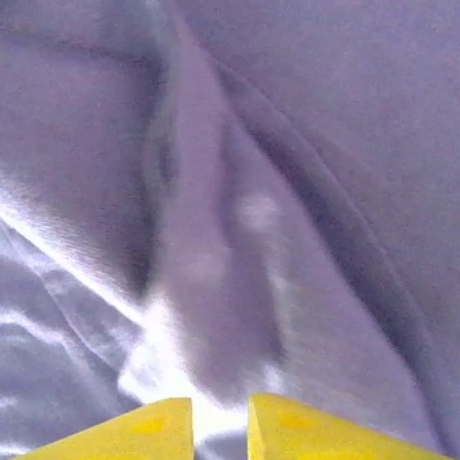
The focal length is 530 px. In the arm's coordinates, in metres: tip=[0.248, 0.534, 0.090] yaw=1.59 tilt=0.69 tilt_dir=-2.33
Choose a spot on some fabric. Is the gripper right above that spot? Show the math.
Fabric: pixel (319, 130)
Going straight down, the gripper lands at: (311, 361)
Gap right in the image ≈ -0.004 m
Gap up in the image ≈ 0.062 m
Image right, in the arm's axes = (cos(yaw), sin(yaw)) = (cos(1.59), sin(1.59)) = (-0.019, 1.000)
Image up, in the arm's axes = (-sin(yaw), cos(yaw)) = (-1.000, -0.019)
Move = gap right · image right + gap up · image up = -0.004 · (-0.019, 1.000) + 0.062 · (-1.000, -0.019) = (-0.062, -0.005) m
Goal = tip + move = (0.248, 0.534) + (-0.062, -0.005) = (0.186, 0.529) m
Length of the move = √((-0.062)² + (-0.005)²) = 0.062 m
Lined up (within 0.02 m)? 0.062 ≥ 0.02, so no
